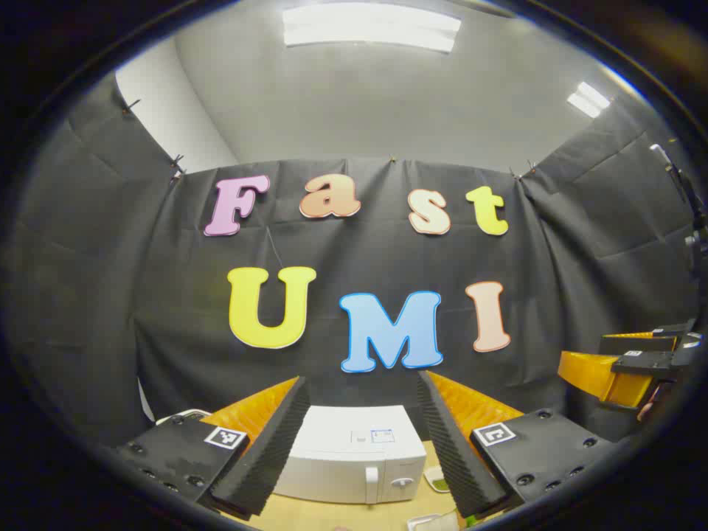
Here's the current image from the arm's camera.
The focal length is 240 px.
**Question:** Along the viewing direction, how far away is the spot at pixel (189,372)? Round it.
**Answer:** 64cm

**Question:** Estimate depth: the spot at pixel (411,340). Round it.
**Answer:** 75cm

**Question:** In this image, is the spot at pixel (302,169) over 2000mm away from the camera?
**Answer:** nope

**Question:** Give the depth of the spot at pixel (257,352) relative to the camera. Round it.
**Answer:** 71cm

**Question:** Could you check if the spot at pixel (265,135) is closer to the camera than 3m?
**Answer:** yep

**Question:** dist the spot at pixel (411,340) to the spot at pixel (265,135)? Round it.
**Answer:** 239cm

